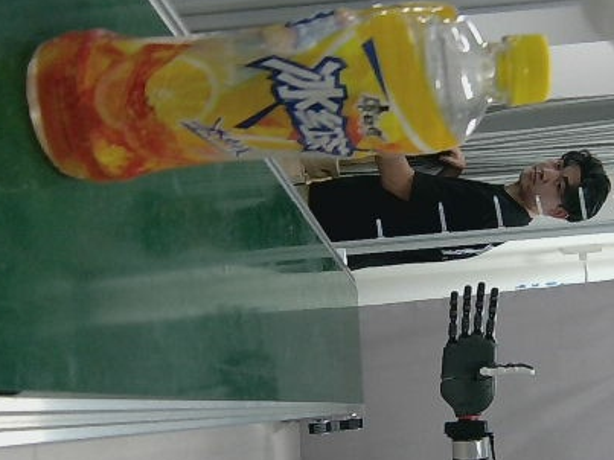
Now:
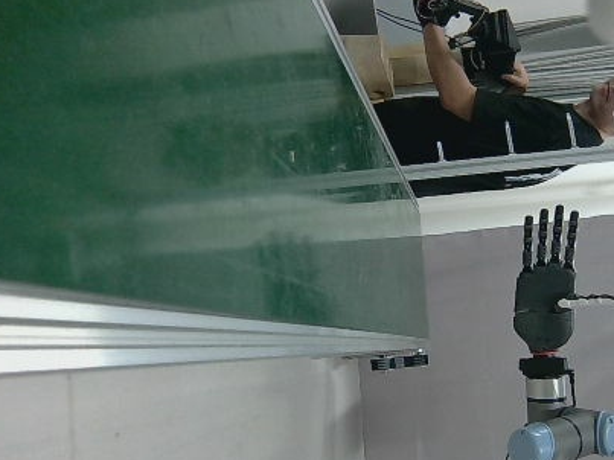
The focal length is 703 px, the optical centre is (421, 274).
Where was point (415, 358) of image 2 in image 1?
[349, 422]
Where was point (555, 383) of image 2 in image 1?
[477, 444]
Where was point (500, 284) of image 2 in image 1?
[433, 351]
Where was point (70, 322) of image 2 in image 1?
[70, 413]
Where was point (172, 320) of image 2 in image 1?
[132, 407]
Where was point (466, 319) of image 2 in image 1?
[402, 383]
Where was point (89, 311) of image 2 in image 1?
[81, 405]
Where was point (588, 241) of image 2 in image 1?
[513, 312]
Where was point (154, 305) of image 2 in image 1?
[120, 398]
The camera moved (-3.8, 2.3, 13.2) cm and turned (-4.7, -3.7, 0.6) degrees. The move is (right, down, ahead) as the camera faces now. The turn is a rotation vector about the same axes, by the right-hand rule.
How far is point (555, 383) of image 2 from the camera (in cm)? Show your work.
In image 1: (477, 444)
Lens distortion: small
Corrected for the turn = (477, 444) rotated by (4.7, 3.7, -0.6) degrees = (523, 384)
Parallax in x = 523 - 555 = -32 px
Pixels from centre = 523 - 421 = 102 px
Depth = (focal length · move right - pixels from centre · move ahead) / parallax = (703 · (-3.8) - 102 · 13.2) / (-32) = (-2671.4 - 1346.4) / (-32) = -4017.8 / (-32) = 125.6 cm
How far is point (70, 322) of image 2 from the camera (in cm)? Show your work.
In image 1: (70, 413)
Lens distortion: small
Corrected for the turn = (70, 413) rotated by (4.7, 3.7, -0.6) degrees = (130, 354)
Parallax in x = 130 - 70 = 60 px
Pixels from centre = 130 - 421 = -291 px
Depth = (focal length · move right - pixels from centre · move ahead) / parallax = (703 · (-3.8) - (-291) · 13.2) / 60 = (-2671.4 - (-3841.2)) / 60 = 1169.8 / 60 = 19.5 cm
